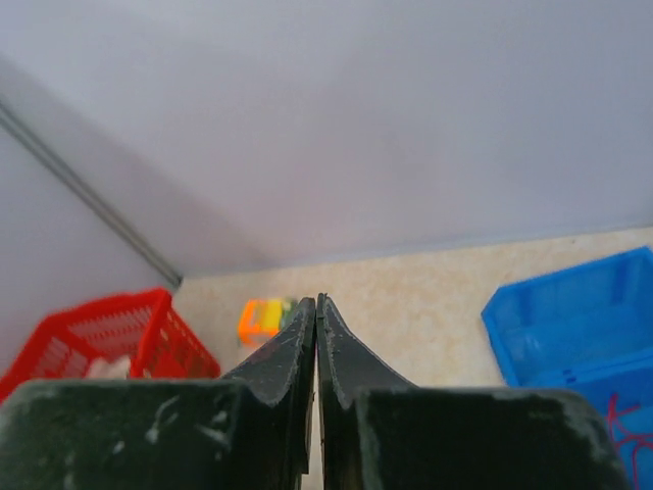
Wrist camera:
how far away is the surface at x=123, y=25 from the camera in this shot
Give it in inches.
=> 24.0 inches.
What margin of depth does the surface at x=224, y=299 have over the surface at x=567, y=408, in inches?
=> 37.6 inches.
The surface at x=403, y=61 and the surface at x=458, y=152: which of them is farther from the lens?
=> The surface at x=458, y=152.
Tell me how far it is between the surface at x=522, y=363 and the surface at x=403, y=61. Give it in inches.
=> 19.2 inches.
